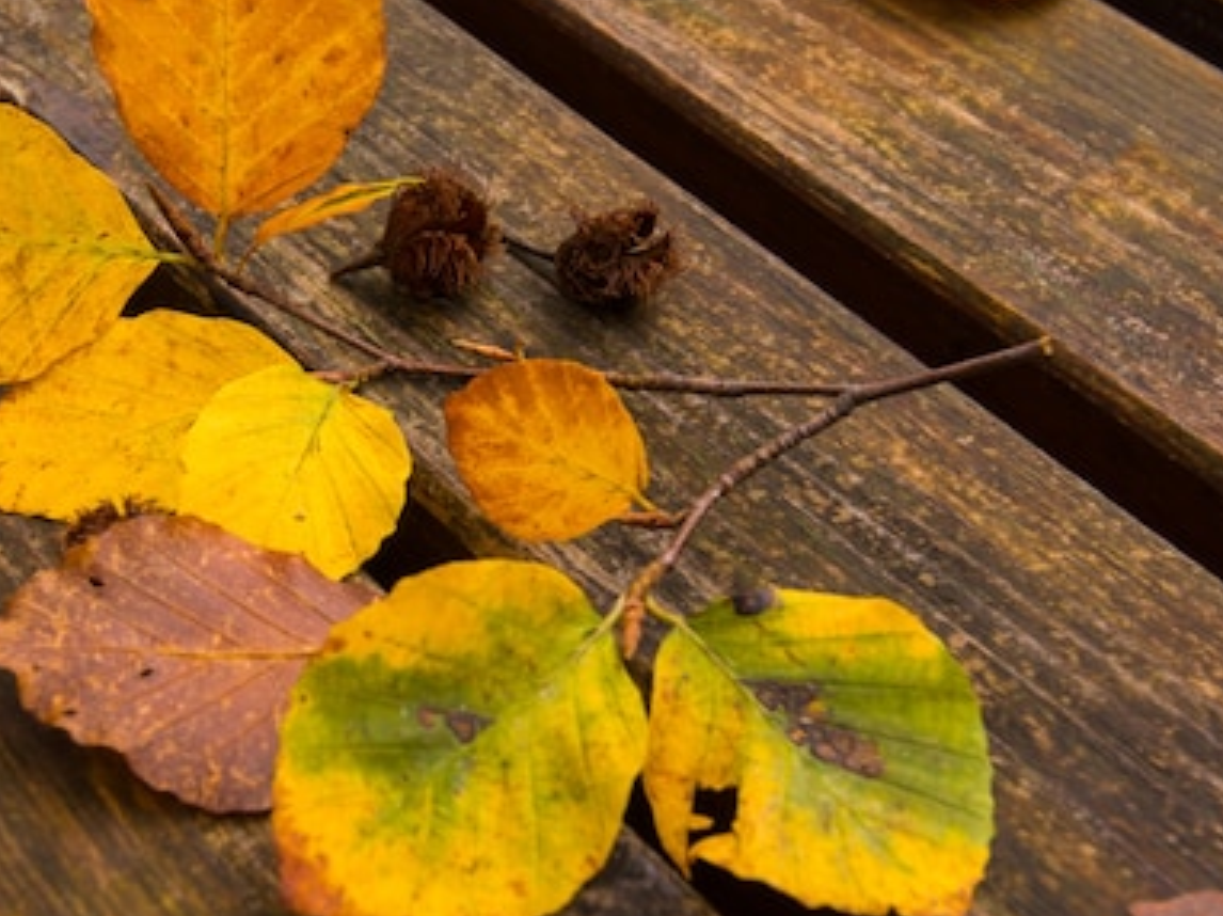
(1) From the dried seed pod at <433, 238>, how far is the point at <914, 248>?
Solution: 87 millimetres
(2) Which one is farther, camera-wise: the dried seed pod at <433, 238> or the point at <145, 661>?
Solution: The dried seed pod at <433, 238>
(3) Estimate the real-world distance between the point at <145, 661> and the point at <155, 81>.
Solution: 96 millimetres
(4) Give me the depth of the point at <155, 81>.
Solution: 456 millimetres
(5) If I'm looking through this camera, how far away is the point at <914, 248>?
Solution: 506 millimetres
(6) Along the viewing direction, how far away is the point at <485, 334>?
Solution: 483 millimetres
